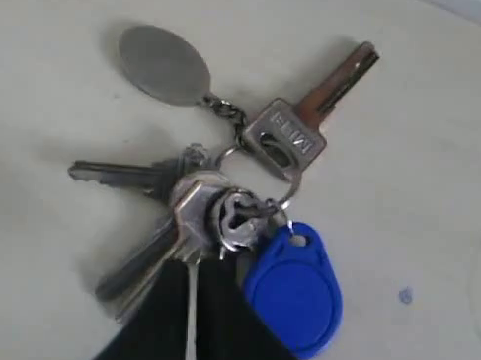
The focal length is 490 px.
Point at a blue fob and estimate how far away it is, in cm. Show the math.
Pixel: (290, 286)
Opposite edges: (266, 247), (334, 331)
Apparent span = √((334 − 266)² + (331 − 247)²) = 108 px
True span ≈ 3.2 cm
Depth = focal length × true span / apparent span = 490 × 3.2 / 108 = 14.5 cm
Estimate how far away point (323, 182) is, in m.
0.17
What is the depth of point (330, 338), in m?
0.15
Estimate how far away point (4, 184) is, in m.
0.17
